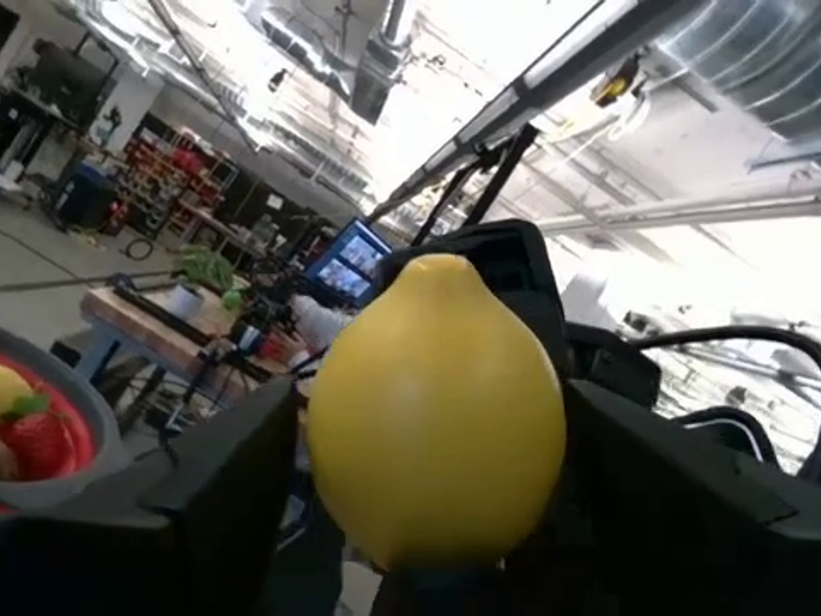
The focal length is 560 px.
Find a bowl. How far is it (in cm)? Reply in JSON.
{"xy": [84, 411], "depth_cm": 39.2}
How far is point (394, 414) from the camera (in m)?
0.083
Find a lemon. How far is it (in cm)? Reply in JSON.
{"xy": [438, 411], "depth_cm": 8.2}
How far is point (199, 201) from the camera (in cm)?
560.5
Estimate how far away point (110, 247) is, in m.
5.625
